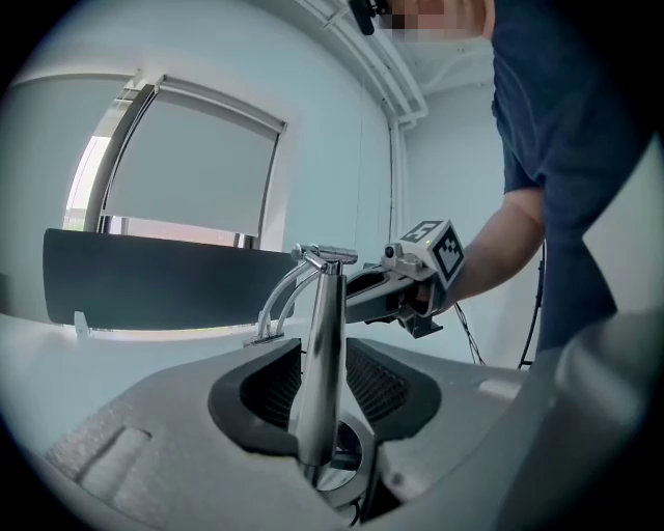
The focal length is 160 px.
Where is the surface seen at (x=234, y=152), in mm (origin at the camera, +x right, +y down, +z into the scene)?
(-448, -514, 567)

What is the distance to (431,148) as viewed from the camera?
124.7 centimetres

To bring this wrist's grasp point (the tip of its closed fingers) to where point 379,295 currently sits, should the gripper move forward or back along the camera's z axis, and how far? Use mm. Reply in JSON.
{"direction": "forward", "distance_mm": 56}

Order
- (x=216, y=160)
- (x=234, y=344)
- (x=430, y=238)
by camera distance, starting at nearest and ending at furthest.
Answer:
(x=430, y=238) → (x=234, y=344) → (x=216, y=160)

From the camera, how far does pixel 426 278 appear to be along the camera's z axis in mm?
160

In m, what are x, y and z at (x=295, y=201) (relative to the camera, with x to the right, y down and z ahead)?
(-0.152, -0.258, 0.618)

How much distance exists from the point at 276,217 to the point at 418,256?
59.9cm

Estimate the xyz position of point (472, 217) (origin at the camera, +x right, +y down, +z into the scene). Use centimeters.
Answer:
(121.7, -40.0, 105.0)

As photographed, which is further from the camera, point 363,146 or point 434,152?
point 434,152

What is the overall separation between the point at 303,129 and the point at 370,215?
2.263 feet

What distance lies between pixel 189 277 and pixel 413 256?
49.1cm

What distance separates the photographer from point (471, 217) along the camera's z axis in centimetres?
105.6

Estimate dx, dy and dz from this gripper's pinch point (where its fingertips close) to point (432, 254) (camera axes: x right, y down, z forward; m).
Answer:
(0.107, -0.063, 0.050)

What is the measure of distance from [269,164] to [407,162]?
1.460 m

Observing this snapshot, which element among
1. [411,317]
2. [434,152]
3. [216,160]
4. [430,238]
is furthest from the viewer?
[434,152]

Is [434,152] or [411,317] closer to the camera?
[411,317]

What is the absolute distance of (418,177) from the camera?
4.440 feet

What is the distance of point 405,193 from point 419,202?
0.171 m

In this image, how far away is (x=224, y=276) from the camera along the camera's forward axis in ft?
1.271

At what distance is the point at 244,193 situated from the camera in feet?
2.083

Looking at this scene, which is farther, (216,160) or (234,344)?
(216,160)

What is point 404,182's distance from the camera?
52.87 inches

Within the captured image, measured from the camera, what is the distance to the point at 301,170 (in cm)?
62.7

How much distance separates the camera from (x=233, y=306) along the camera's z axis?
0.409 metres

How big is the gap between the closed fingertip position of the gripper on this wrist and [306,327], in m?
0.484

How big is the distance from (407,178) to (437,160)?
1.232 feet

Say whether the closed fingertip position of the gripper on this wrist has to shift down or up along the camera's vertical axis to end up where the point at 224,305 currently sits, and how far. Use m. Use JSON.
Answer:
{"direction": "down", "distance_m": 0.068}
